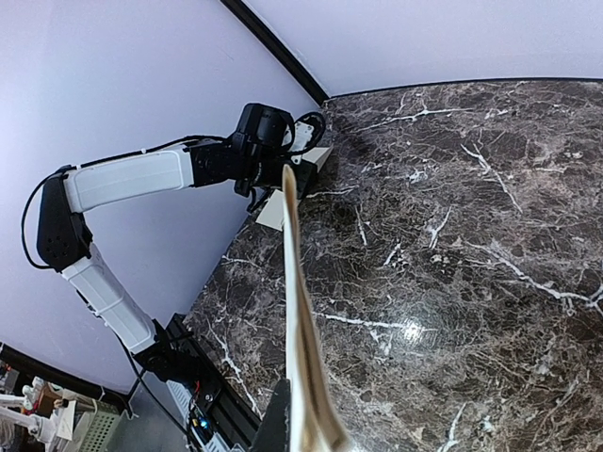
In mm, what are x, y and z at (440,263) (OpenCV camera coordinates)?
(194, 48, 394)

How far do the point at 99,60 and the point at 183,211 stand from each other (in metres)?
0.402

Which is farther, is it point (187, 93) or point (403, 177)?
point (187, 93)

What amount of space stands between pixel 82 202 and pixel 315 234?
0.391 meters

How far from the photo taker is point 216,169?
0.431 m

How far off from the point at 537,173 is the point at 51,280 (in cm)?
91.6

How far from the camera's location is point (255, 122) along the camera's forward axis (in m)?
0.452

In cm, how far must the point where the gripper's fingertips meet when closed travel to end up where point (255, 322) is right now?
48.6

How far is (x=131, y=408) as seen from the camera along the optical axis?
0.664 meters

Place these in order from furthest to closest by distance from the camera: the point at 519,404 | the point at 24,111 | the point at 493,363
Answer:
the point at 24,111 → the point at 493,363 → the point at 519,404

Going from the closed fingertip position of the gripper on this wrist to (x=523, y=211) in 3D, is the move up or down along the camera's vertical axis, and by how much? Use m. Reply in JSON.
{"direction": "up", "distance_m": 0.071}

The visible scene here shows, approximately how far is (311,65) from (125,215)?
0.611 meters

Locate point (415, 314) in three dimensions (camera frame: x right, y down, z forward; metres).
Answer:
(0.155, 0.111, 0.380)

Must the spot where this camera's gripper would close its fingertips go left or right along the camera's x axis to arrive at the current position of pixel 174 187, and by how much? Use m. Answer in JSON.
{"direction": "left", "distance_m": 0.162}

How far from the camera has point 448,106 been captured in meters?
0.531

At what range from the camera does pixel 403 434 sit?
0.982 feet

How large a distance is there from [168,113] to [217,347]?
0.521m

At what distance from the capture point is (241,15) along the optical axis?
2.319 ft

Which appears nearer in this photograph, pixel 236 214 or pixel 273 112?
pixel 273 112

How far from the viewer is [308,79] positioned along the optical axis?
33.60 inches

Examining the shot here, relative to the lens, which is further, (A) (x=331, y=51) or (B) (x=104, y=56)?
(A) (x=331, y=51)

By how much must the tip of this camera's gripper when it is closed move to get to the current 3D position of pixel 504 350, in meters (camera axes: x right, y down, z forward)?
(0.228, 0.082, 0.186)

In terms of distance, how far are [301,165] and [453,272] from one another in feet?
0.993

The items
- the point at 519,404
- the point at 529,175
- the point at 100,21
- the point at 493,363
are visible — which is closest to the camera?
the point at 519,404

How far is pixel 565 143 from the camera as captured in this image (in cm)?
33.3

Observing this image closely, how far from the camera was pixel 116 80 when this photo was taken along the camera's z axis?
584 millimetres

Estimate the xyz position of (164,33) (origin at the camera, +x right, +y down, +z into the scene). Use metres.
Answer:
(-0.300, -0.451, 0.621)
